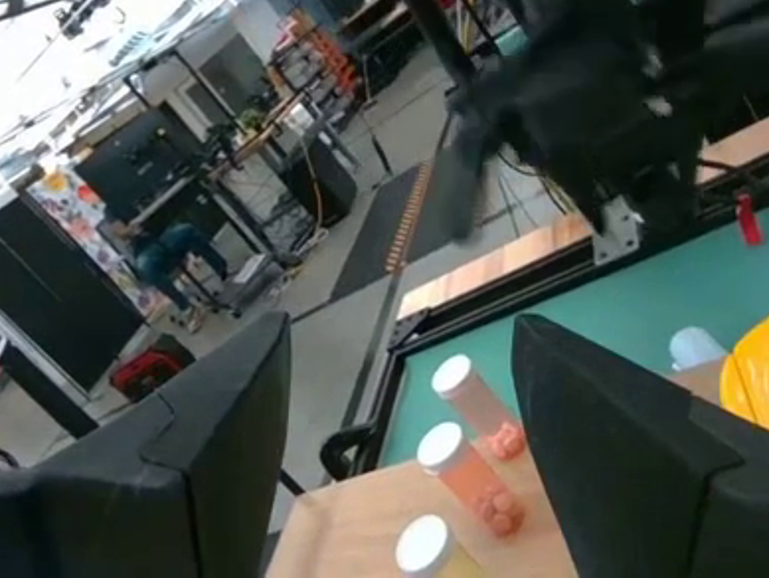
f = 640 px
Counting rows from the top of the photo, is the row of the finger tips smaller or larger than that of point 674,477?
smaller

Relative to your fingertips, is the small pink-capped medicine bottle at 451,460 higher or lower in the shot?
lower

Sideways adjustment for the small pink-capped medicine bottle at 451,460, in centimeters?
4.1 cm to the right

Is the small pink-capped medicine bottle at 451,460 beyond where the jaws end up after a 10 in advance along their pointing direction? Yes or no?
no

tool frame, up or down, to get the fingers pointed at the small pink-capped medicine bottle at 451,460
down

